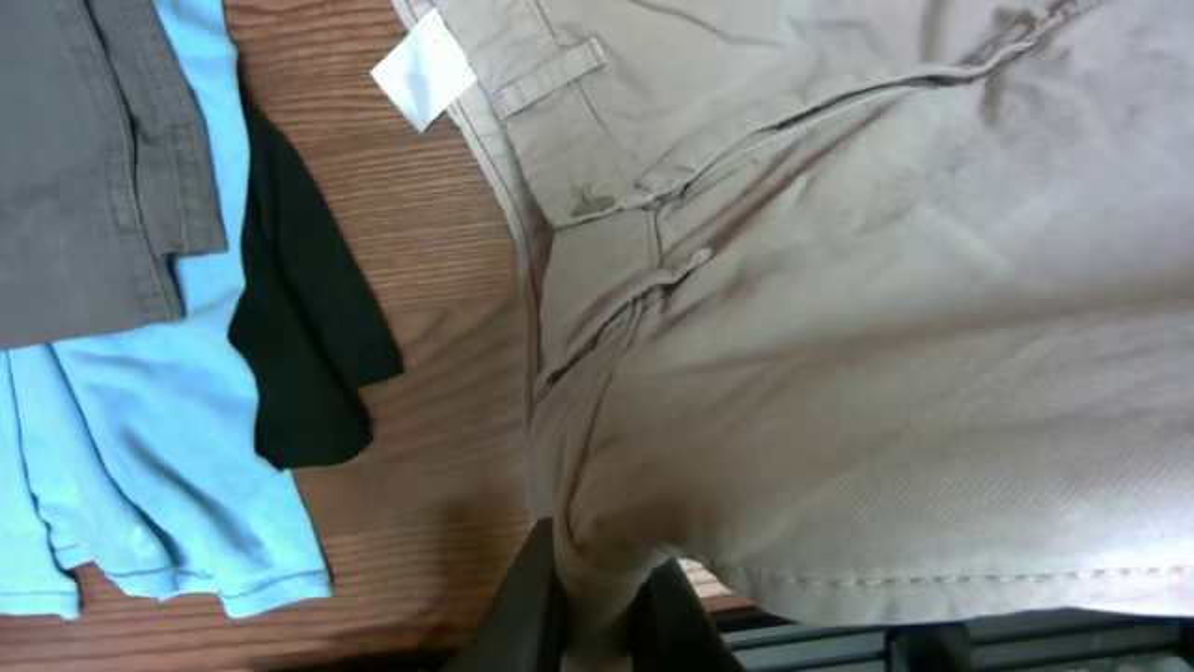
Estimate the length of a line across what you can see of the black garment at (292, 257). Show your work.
Physical size: about 17.7 cm
Opposite edges: (254, 107), (343, 460)
Size in pixels = sqrt((343 - 254)^2 + (460 - 107)^2) = 364 px
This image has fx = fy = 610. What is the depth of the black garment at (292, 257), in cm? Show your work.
Depth = focal length * physical size / size in pixels = 610 * 17.7 / 364 = 29.7 cm
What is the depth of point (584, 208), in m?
0.256
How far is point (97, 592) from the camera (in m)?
0.346
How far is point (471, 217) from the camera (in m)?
0.303
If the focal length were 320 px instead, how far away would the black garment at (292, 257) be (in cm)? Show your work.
Depth = focal length * physical size / size in pixels = 320 * 17.7 / 364 = 15.6 cm
